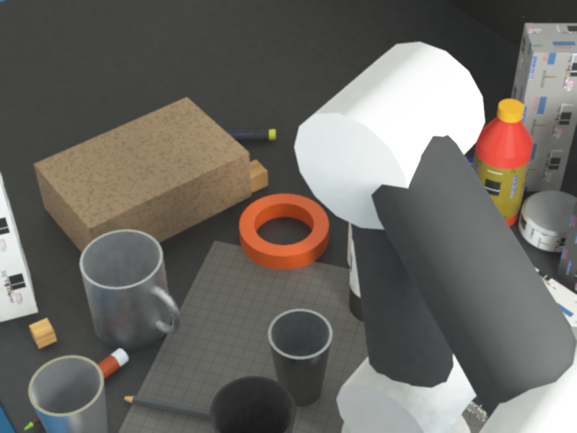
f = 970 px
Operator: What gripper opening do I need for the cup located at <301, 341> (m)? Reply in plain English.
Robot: Around 0.056 meters, I'd say.
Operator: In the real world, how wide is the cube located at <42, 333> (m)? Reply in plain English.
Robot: The cube located at <42, 333>: about 0.024 meters.
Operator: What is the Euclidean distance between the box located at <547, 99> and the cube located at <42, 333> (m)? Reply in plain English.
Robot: That's roughly 0.667 meters.
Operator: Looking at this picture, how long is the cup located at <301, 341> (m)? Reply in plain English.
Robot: Probably 0.109 meters.
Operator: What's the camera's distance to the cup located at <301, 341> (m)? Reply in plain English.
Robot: Maybe 1.052 meters.
